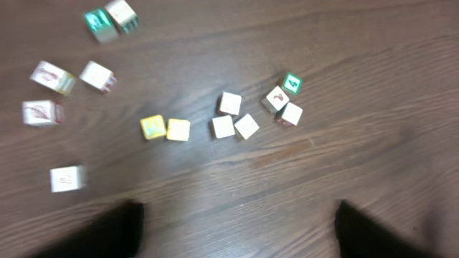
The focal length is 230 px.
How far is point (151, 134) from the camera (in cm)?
33.4
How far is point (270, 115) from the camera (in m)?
0.41
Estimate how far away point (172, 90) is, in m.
0.38
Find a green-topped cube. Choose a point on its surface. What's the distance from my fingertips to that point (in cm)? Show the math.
Where the fingertips would meet: at (227, 211), depth ≈ 9.5 cm
Green-topped cube: at (97, 20), depth ≈ 32.6 cm
Forward = object depth - fingertip depth = 32.6 - 9.5 = 23.1 cm
Right of the fingertips ≈ -18.6 cm
Down from the fingertips ≈ -18.8 cm
Total distance = √(forward² + right² + down²) = √(23.1² + (-18.6)² + (-18.8)²) = 35.1 cm
